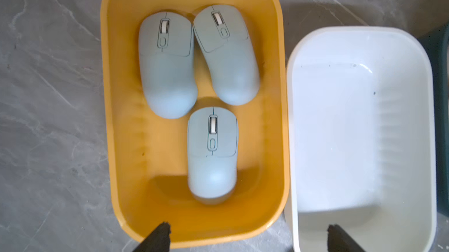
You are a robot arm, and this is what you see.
From the camera's view, compared with the yellow box at (106, 47), is the white box at (356, 126) right or left? Format: JSON
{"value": "right"}
Assess: does a 10 inches forward motion of the gripper leave the fingertips short of the white box at (356, 126)? Format: JSON
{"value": false}
Which way, up or down in the image, would the yellow box at (106, 47) have to slide to end up at the white box at (356, 126)? Format: JSON
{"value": "down"}
Judging by depth from the camera, is the white box at (356, 126) closer or farther than the yellow box at (106, 47)? Format: JSON
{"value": "farther"}
